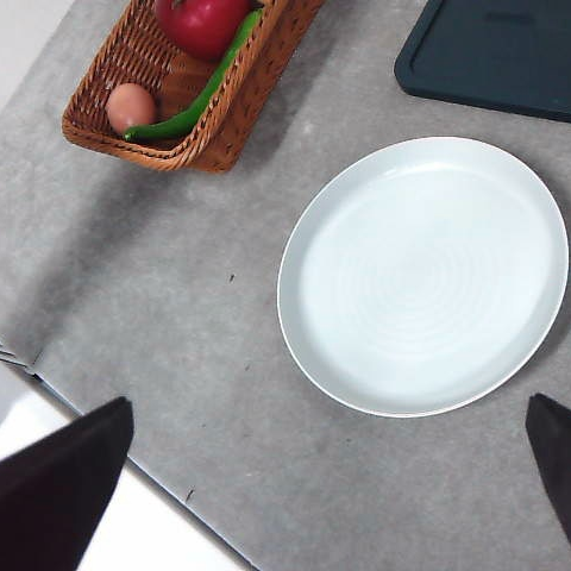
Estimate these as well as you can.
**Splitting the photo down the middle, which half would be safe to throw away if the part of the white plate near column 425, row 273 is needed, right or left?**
left

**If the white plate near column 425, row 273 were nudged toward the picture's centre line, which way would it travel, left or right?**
left

